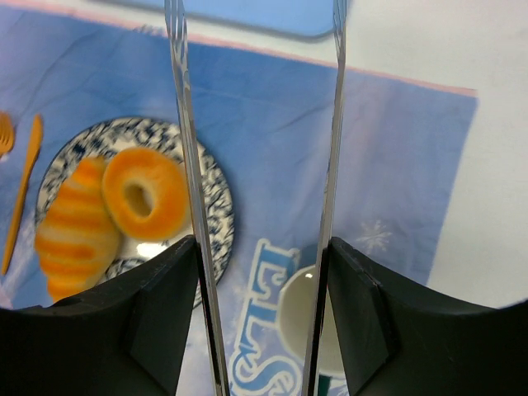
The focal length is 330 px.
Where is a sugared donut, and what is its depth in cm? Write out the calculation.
Pixel: (145, 195)
Edge pixels: (145, 148), (145, 240)
Size in pixels = 240 - 148 = 92 px
Physical size ≈ 8.9 cm
Depth = focal length · physical size / size in pixels = 330 · 8.9 / 92 = 31.9 cm
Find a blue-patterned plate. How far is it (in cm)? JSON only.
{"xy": [107, 138], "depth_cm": 33.8}
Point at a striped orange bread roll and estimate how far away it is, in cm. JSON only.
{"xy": [77, 238], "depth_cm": 29.7}
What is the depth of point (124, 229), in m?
0.313
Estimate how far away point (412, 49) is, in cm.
31.7
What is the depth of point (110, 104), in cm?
34.9
